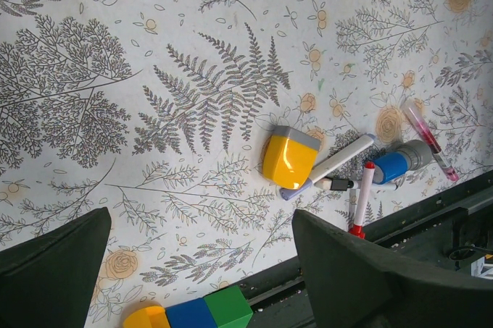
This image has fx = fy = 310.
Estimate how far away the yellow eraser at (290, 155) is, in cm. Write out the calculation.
True span ≈ 5.2 cm
Edge pixels: (279, 185), (299, 131)
Span in pixels = sqrt((299 - 279)^2 + (185 - 131)^2) = 58 px
Distance = focal length * true span / span in pixels = 310 * 5.2 / 58 = 27.8 cm
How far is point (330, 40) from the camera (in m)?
0.298
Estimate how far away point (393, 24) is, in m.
0.323
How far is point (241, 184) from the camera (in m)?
0.290
